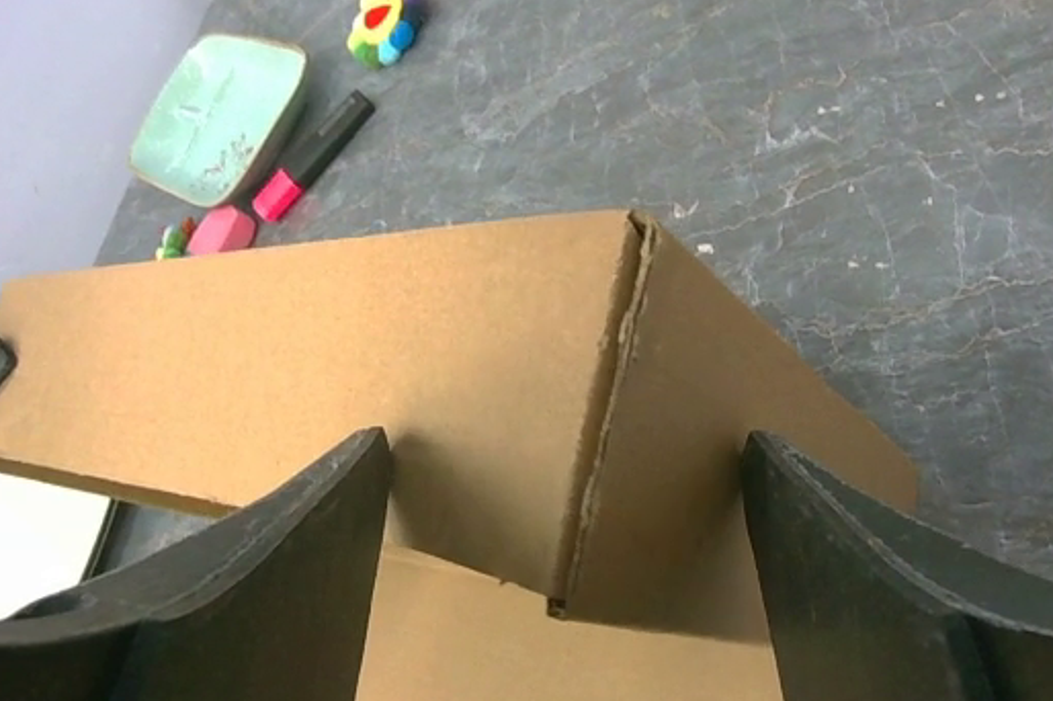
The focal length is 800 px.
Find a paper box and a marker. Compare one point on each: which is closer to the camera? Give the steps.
Paper box: at (564, 376), depth ~ 12.3 cm
Marker: at (318, 150), depth ~ 52.6 cm
Depths: 12.3 < 52.6
Closer: paper box
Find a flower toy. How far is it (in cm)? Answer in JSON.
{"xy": [386, 27], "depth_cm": 52.9}
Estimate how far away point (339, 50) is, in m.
0.59
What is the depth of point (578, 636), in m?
0.30
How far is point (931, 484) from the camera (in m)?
0.26
